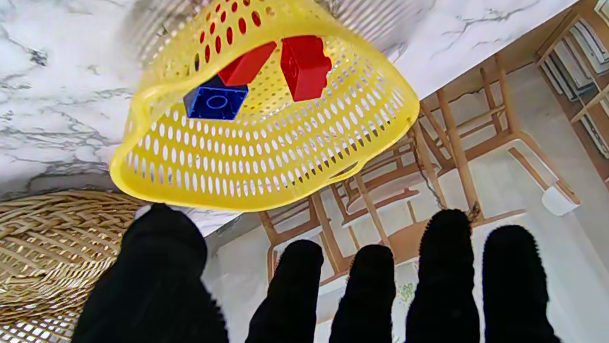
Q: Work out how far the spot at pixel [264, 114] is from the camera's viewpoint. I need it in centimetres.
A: Roughly 31.7 cm.
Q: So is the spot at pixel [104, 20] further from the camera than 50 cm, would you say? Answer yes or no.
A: No.
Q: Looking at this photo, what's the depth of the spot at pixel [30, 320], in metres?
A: Roughly 0.494 m.
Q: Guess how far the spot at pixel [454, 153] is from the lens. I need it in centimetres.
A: Roughly 68.3 cm.
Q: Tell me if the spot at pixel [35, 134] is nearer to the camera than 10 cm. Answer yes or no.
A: No.
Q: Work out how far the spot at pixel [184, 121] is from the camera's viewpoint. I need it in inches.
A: Roughly 11.0 in.
